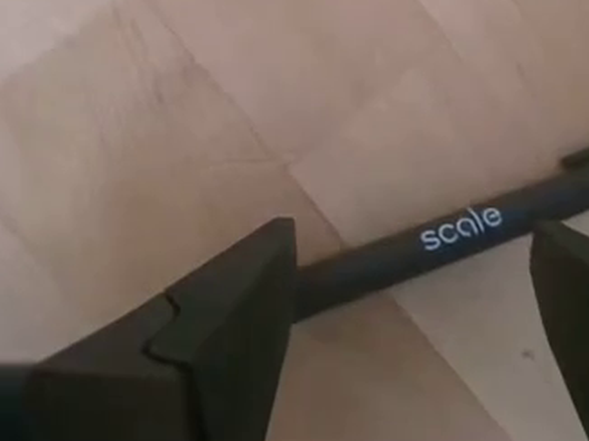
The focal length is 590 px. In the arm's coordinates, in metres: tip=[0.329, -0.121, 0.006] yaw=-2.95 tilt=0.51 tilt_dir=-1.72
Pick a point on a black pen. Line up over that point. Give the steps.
Black pen: at (514, 215)
Where the gripper would land: (410, 256)
Offset right in the picture ~ 0.022 m
Offset up in the picture ~ 0.009 m
Picture right, in the arm's axes = (cos(yaw), sin(yaw)) = (cos(-2.95), sin(-2.95)) = (-0.982, -0.190)
Picture up, in the arm's axes = (-sin(yaw), cos(yaw)) = (0.190, -0.982)
Move = offset right * picture right + offset up * picture up = 0.022 * (-0.982, -0.190) + 0.009 * (0.190, -0.982) = (-0.020, -0.013) m
New position = tip + move = (0.329, -0.121) + (-0.020, -0.013) = (0.309, -0.134) m
Length of the move = sqrt((-0.020)**2 + (-0.013)**2) = 0.024 m
Already lined up (within 0.02 m)? 0.024 >= 0.02, so no
